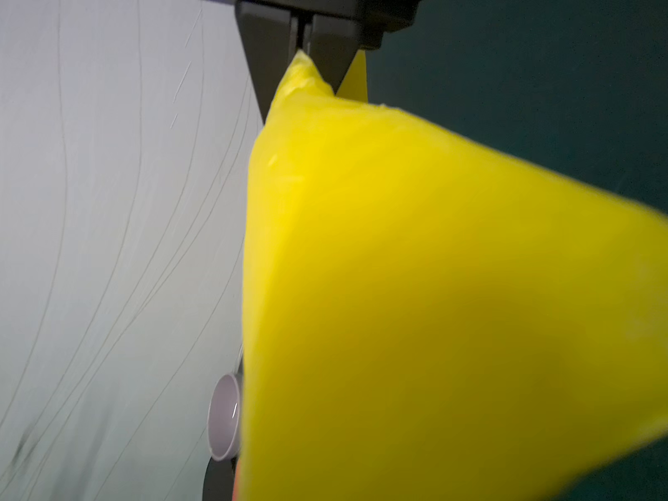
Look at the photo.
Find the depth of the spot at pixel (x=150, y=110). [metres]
0.49
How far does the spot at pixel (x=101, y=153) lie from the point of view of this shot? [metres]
0.44
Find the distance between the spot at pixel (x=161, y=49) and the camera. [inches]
20
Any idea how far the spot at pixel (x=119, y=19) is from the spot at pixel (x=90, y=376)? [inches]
22
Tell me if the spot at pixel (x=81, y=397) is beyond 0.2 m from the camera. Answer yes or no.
Yes.
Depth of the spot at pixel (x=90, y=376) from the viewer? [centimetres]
42
